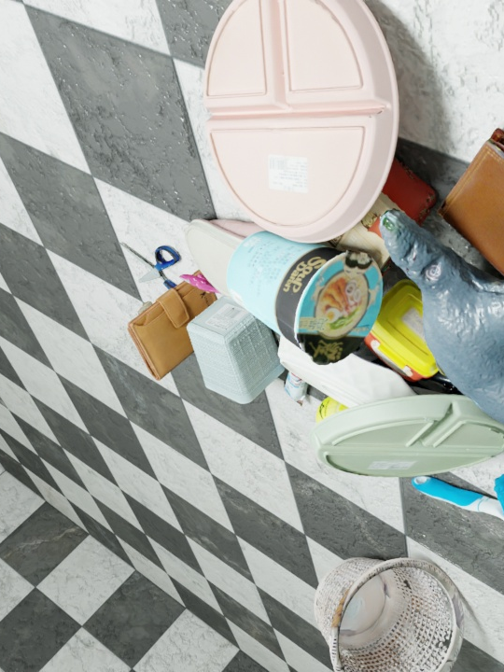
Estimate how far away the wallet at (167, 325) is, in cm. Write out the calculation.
Edges: (141, 355), (214, 293)
True span ≈ 13.1 cm
Span in the image = √((214 - 141)² + (355 - 293)²) = 96 px
Focal length ≈ 860 px
Depth = focal length × true span / span in the image = 860 × 13.1 / 96 = 117.4 cm
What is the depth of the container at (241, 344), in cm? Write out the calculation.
Edges: (197, 315), (266, 388)
True span ≈ 13.6 cm
Span in the image = √((266 - 197)² + (388 - 315)²) = 100 px
Depth = focal length × true span / span in the image = 860 × 13.6 / 100 = 117.0 cm
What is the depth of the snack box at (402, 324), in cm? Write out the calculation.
Edges: (395, 283), (418, 380)
True span ≈ 10.3 cm
Span in the image = √((418 - 395)² + (380 - 283)²) = 100 px
Depth = focal length × true span / span in the image = 860 × 10.3 / 100 = 88.6 cm
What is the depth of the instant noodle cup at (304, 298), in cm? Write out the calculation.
Edges: (246, 237), (370, 331)
True span ≈ 14.6 cm
Span in the image = √((370 - 246)² + (331 - 237)²) = 156 px
Depth = focal length × true span / span in the image = 860 × 14.6 / 156 = 80.5 cm
